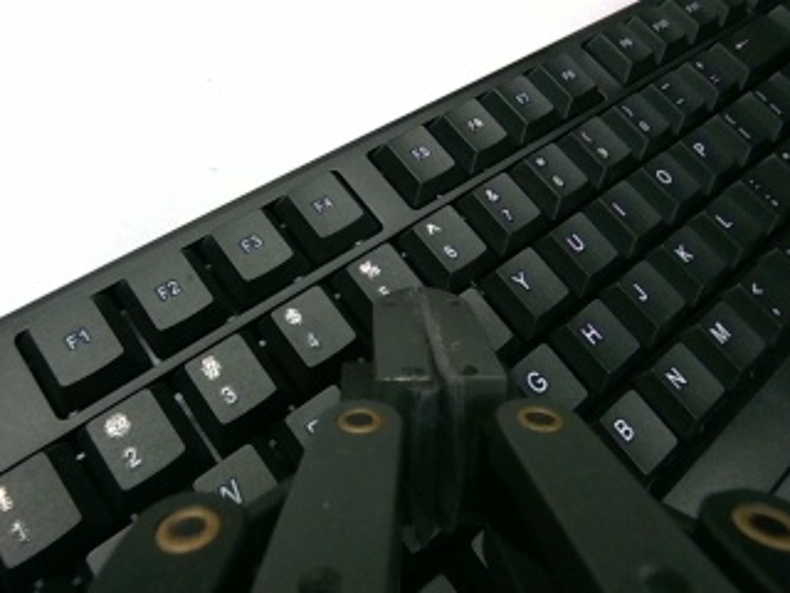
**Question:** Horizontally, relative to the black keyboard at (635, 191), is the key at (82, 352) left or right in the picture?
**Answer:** Left.

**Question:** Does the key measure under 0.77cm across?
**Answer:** Nope.

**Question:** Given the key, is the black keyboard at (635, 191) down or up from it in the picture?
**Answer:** Up.

